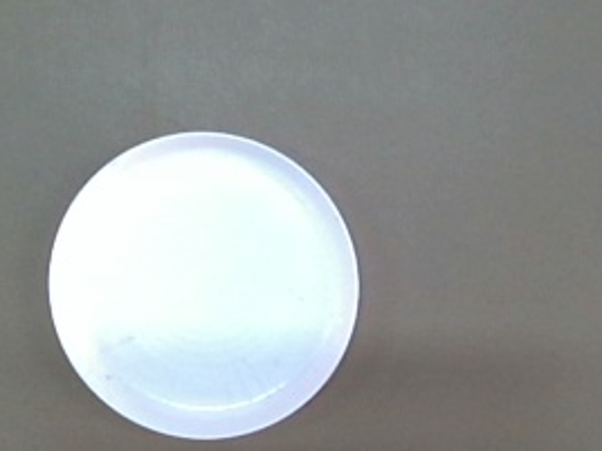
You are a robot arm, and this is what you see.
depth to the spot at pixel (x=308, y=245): 537 mm.
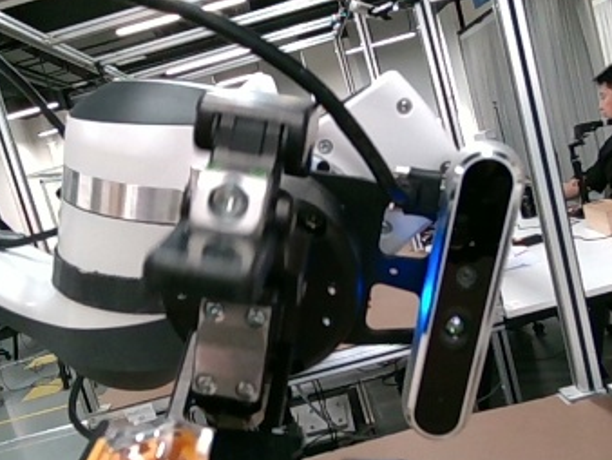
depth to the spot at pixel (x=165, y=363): 317 mm.
